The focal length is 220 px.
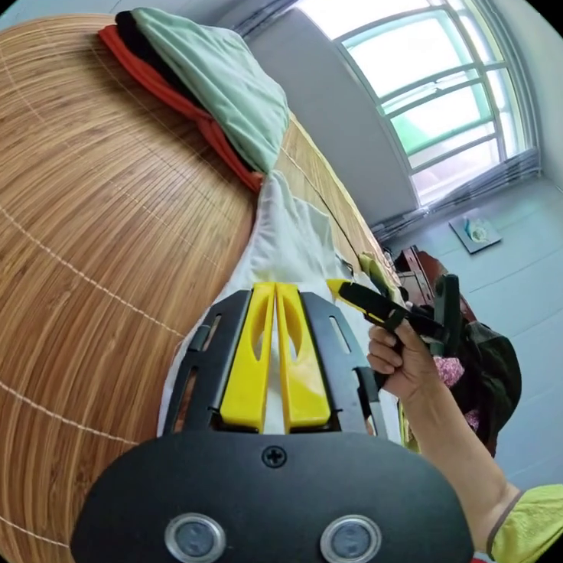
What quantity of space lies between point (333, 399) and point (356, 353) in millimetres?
24

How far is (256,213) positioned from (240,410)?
0.256 meters

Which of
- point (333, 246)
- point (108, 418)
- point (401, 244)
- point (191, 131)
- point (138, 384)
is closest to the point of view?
point (108, 418)

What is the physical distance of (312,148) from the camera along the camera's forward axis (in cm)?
105.0

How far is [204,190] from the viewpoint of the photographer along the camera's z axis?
208 mm

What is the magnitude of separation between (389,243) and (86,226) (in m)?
2.974

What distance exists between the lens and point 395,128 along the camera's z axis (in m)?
1.747

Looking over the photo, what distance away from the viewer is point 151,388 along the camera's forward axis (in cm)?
10.0

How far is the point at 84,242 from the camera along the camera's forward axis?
9.5 cm

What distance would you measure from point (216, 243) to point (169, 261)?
0.191ft

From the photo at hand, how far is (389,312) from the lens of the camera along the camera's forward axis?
221 mm

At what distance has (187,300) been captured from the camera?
5.74 inches

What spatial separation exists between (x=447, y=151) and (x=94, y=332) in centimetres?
302.9

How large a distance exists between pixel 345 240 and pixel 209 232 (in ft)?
1.857

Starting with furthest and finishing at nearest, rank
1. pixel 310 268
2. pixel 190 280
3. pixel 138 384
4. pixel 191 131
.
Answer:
pixel 310 268
pixel 191 131
pixel 190 280
pixel 138 384

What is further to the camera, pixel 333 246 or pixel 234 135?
pixel 333 246

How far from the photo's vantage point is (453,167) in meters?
1.948

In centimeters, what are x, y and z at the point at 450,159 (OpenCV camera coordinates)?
(201.6, -146.8, 188.2)

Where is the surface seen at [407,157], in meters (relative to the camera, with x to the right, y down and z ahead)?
(1.355, -1.332, 1.890)

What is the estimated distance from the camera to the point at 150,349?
110 millimetres

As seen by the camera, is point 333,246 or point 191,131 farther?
point 333,246

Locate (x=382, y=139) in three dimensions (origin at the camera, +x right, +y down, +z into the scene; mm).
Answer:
(1019, -1433, 1788)

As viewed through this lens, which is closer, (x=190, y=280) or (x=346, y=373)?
(x=346, y=373)
